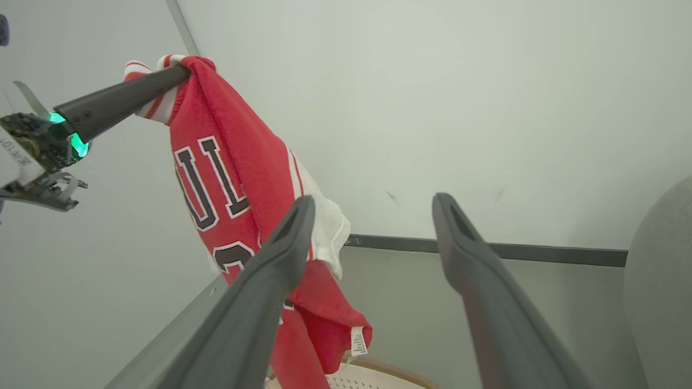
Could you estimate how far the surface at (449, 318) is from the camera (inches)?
25.8
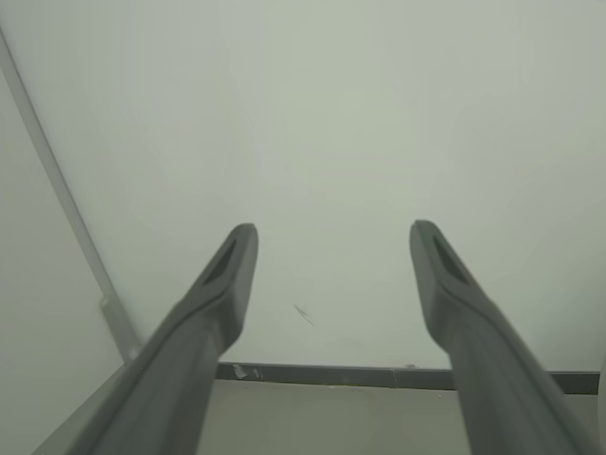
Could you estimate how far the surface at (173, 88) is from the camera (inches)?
27.0
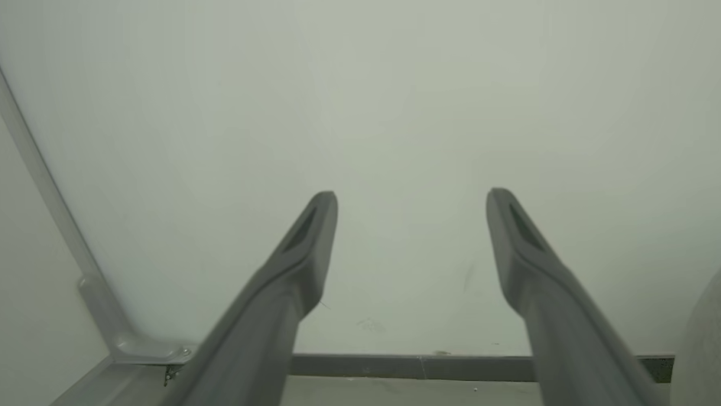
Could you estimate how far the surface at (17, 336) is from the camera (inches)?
26.5
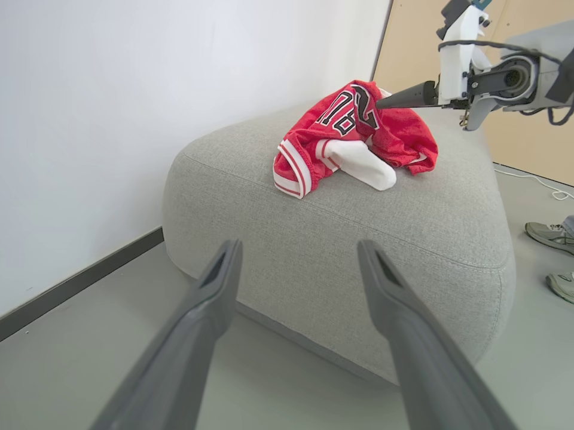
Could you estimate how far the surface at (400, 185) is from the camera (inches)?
16.0
